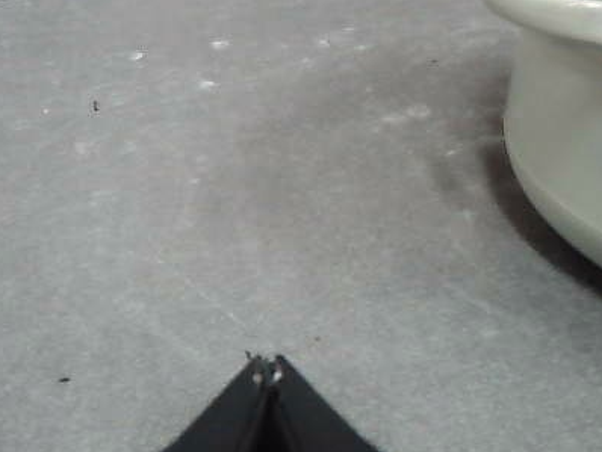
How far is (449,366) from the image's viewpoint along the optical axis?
10.32 inches

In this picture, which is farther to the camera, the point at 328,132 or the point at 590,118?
the point at 328,132

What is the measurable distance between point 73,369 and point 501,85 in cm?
31.9

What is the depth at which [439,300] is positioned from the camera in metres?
0.291

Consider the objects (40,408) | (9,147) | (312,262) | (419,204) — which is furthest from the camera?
(9,147)

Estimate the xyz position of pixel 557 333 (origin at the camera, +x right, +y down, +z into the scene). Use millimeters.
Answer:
(100, 42, 273)

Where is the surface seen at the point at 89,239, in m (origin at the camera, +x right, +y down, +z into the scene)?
(-0.106, 0.007, 0.339)

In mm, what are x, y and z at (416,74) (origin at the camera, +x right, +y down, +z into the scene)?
(78, -102, 469)

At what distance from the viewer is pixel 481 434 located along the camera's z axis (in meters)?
0.237

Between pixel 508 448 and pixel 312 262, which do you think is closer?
pixel 508 448

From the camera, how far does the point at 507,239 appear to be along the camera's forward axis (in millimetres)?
322

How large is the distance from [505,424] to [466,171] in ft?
0.536

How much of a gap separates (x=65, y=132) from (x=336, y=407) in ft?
0.911

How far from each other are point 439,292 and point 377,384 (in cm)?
5.9

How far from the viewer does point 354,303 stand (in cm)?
29.3

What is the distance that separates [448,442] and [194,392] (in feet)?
0.307

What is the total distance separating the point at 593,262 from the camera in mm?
282

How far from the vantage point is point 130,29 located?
578 millimetres

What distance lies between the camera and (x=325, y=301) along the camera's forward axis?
294 millimetres

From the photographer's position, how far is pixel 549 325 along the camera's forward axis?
0.276 m

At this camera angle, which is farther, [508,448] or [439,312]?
[439,312]

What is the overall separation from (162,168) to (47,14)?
32.0 centimetres

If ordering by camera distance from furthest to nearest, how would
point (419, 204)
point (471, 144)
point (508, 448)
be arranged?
point (471, 144) > point (419, 204) > point (508, 448)
